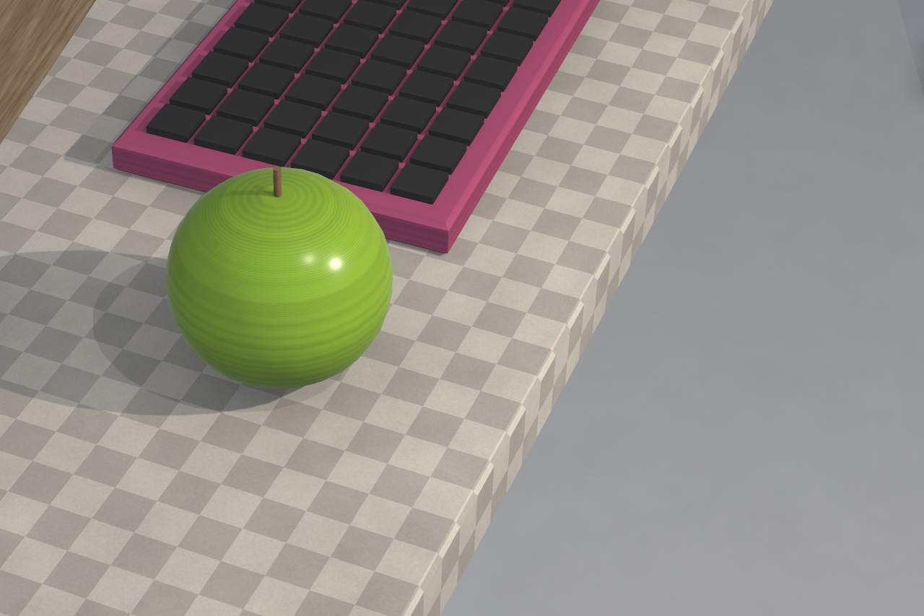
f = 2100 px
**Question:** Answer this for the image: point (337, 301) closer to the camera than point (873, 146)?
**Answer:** yep

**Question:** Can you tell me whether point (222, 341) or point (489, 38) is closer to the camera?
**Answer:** point (222, 341)

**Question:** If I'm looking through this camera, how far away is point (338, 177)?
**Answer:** 747 millimeters

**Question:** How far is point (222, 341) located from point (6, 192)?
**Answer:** 151 millimeters

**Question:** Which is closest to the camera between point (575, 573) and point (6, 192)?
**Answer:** point (6, 192)

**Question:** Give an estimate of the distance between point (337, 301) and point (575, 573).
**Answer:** 982 millimeters

